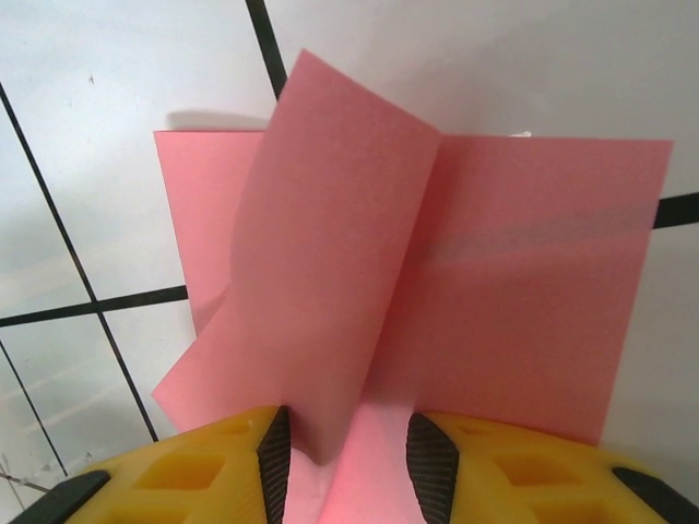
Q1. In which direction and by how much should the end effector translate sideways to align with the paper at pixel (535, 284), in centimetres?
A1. Right: 2.8 centimetres

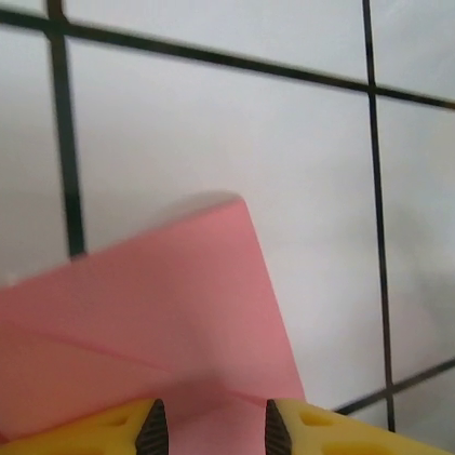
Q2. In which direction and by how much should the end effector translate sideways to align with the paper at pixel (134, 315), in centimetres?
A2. Left: 1.7 centimetres

